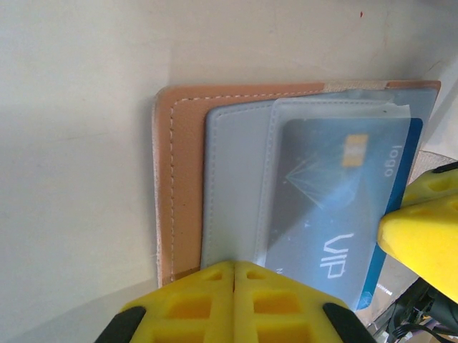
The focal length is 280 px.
vertical distance from gripper axis to the tan folding card holder @ column 182, row 108 (tool frame)? -> up: 5.7 cm
